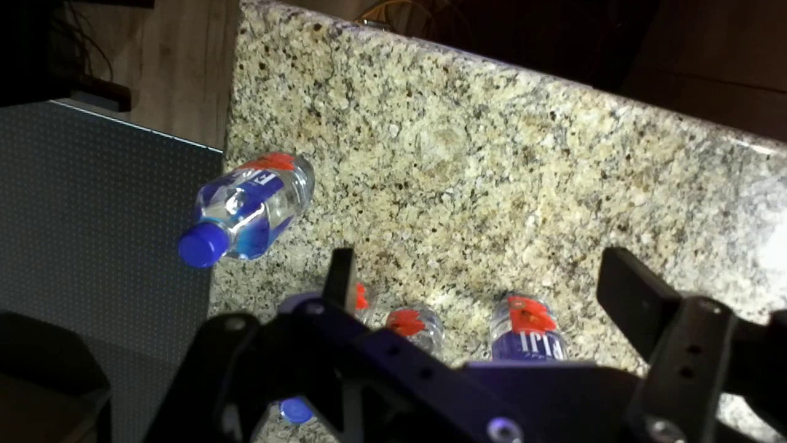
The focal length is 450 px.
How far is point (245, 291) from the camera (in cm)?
55.2
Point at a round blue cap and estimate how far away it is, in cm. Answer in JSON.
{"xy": [296, 414], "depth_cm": 36.7}
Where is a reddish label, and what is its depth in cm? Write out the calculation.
Position in the image: (531, 320)
Edges: (509, 314), (549, 315)
Apparent size = sqrt((549 - 509)**2 + (315 - 314)**2) = 40 px
Real size ~ 4.1 cm
Distance = focal length * real size / apparent size = 450 * 4.1 / 40 = 46.1 cm
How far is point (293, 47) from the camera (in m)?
0.434
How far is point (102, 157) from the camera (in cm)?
150.3
